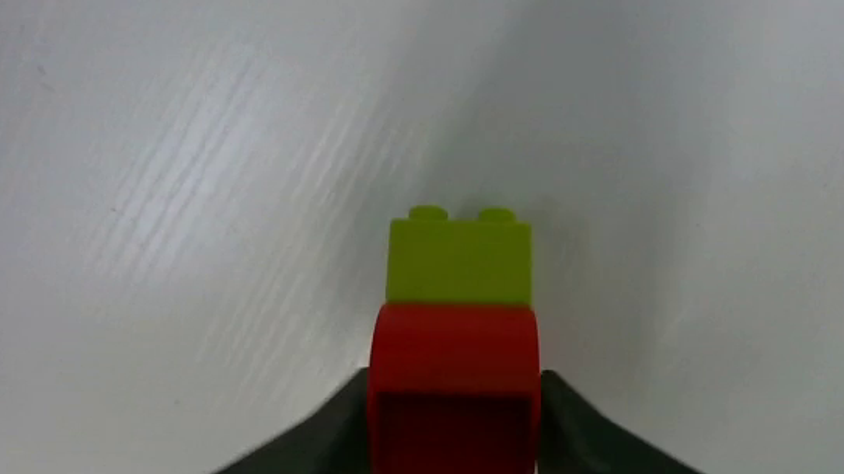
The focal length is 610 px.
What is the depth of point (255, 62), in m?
0.16
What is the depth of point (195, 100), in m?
0.16
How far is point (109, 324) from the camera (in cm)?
17.5
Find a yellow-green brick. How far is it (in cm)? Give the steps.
Location: (445, 260)
Edges: (388, 254), (530, 257)
Apparent size = √((530 − 388)² + (257 − 254)²) = 142 px
Actual size ≈ 3.1 cm
Depth = focal length × actual size ÷ apparent size = 610 × 3.1 ÷ 142 = 13.3 cm
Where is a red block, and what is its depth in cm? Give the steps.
Location: (456, 369)
Edges: (369, 394), (538, 399)
Apparent size = √((538 − 369)² + (399 − 394)²) = 169 px
Actual size ≈ 3.2 cm
Depth = focal length × actual size ÷ apparent size = 610 × 3.2 ÷ 169 = 11.6 cm
